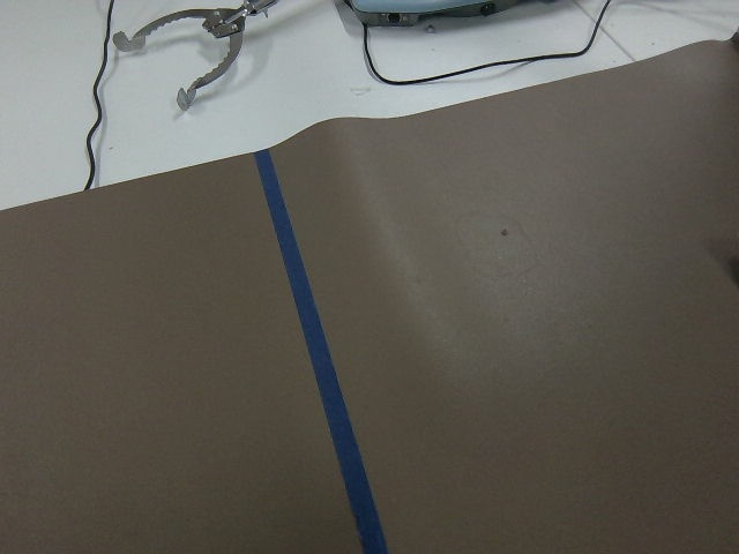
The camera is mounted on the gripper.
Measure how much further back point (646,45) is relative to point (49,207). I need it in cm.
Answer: 24.8 centimetres
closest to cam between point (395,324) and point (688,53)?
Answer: point (395,324)
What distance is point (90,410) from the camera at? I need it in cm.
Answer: 26.0 centimetres
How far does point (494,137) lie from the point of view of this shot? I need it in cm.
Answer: 35.7 centimetres
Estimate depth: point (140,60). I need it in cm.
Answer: 59.9 centimetres
